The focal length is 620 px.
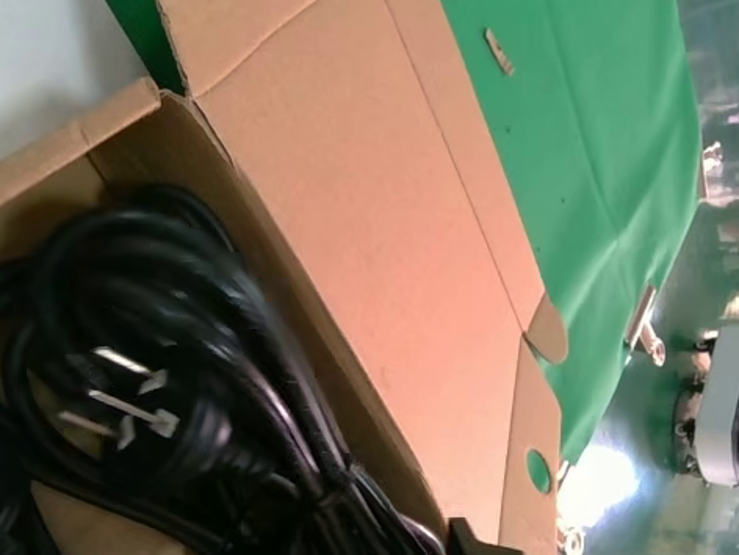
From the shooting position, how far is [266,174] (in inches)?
7.41

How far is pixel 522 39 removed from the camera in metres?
0.403

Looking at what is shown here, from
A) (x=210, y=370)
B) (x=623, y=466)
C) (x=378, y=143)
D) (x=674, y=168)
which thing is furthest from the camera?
(x=623, y=466)

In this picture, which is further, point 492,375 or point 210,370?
point 492,375

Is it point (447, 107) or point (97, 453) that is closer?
point (97, 453)

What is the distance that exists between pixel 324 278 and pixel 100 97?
0.091m

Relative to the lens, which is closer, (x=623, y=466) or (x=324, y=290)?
(x=324, y=290)

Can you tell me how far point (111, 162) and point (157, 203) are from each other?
31mm

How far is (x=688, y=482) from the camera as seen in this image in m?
3.549

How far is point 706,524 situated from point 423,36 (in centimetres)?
438.5

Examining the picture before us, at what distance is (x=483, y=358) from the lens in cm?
31.6

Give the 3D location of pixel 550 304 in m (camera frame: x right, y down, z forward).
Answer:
(0.123, 0.019, 0.424)

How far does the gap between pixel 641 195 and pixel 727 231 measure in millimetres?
4123

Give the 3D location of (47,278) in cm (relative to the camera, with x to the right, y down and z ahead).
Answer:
(-7.7, 0.0, 14.3)

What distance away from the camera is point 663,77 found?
23.76 inches

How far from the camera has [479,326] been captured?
0.323 metres

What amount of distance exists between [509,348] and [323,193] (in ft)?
0.604

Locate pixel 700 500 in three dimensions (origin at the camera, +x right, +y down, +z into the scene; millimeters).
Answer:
(2013, 1358, 3726)

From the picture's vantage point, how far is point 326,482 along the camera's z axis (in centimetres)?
13.8

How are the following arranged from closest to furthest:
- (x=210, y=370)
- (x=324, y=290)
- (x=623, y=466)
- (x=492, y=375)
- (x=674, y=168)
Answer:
(x=210, y=370) → (x=324, y=290) → (x=492, y=375) → (x=674, y=168) → (x=623, y=466)

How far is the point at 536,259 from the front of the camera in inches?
16.47

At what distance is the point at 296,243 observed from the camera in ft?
0.637

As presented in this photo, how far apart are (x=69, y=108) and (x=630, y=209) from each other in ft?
1.573
